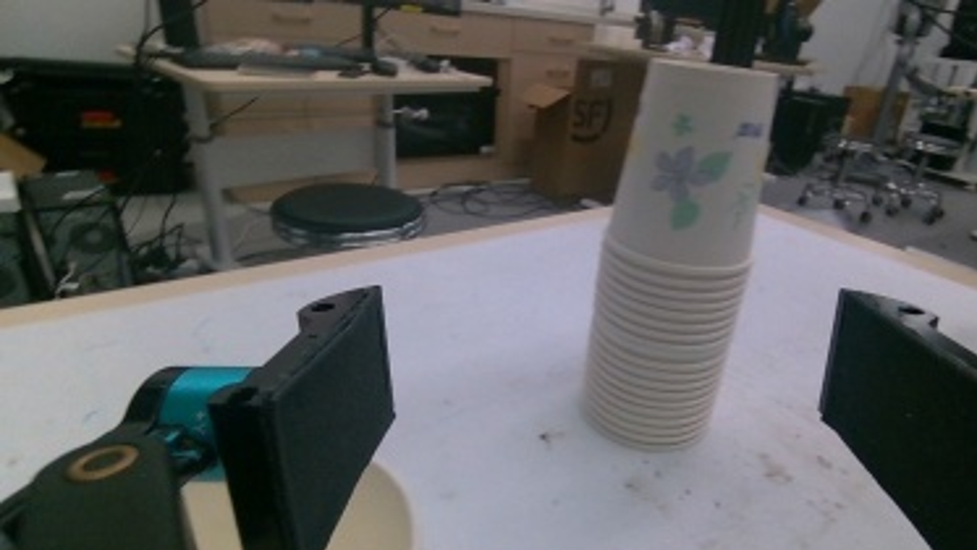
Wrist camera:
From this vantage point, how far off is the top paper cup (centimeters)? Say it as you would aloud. twenty-three centimetres
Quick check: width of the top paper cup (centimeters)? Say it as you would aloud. five centimetres
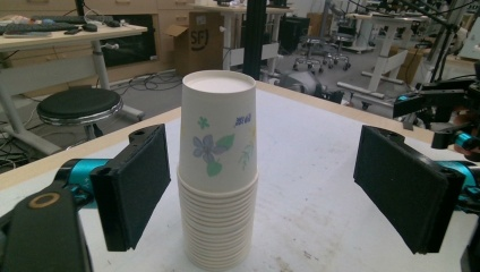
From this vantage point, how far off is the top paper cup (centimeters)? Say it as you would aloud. eighteen centimetres
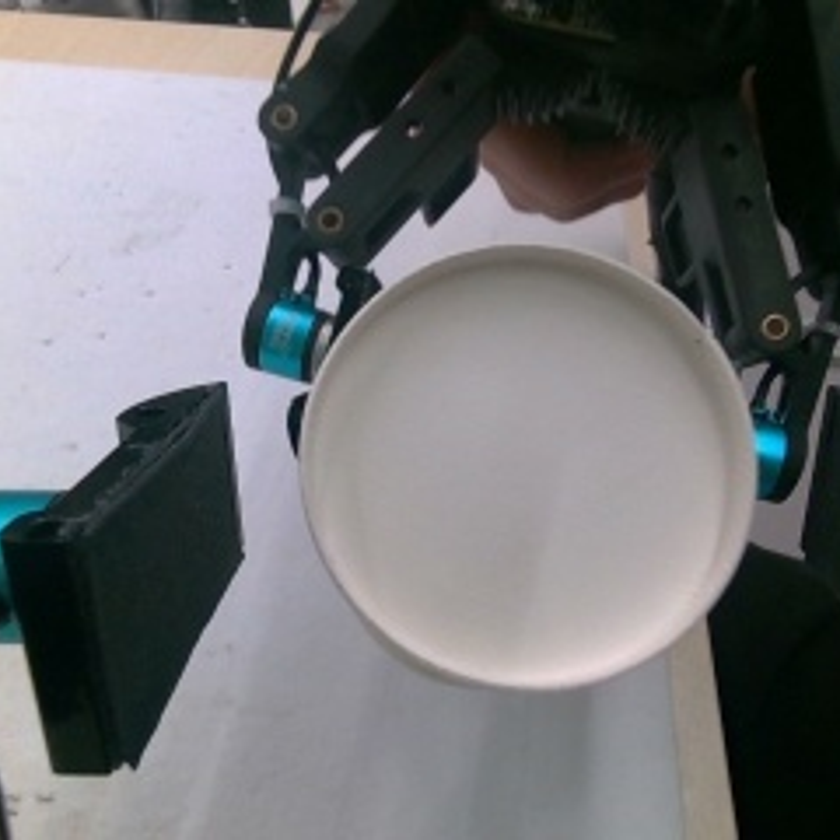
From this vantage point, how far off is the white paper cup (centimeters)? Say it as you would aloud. nine centimetres
